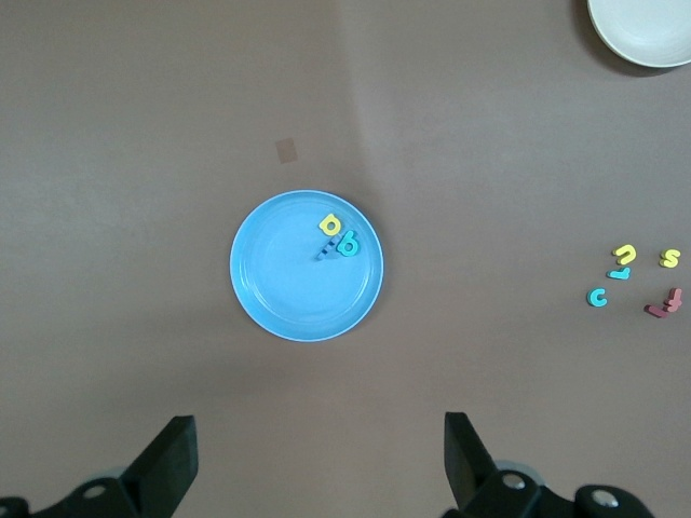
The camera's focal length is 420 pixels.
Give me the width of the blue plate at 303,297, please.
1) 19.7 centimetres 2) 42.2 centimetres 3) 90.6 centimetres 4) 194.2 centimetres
1
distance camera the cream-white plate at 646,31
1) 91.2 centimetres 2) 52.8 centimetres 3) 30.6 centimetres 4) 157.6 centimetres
2
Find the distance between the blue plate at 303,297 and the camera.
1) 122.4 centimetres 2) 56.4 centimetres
2
